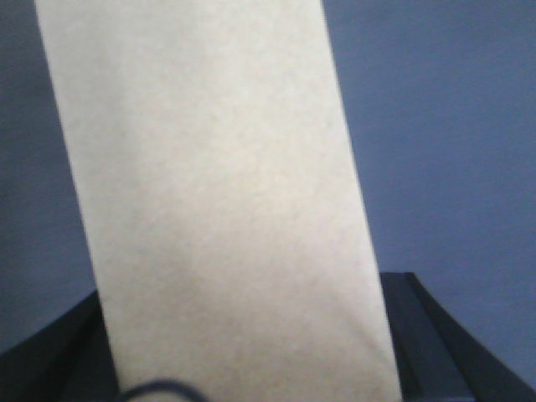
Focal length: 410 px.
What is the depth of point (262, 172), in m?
0.08
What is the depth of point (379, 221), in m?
0.29
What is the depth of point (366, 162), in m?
0.29
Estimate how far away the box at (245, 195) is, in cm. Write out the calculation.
Actual size ≈ 5.4 cm
Opposite edges: (84, 229), (355, 172)
Apparent size = √((355 - 84)² + (229 - 172)²) = 277 px
Depth = focal length · actual size / apparent size = 410 · 5.4 / 277 = 8.0 cm
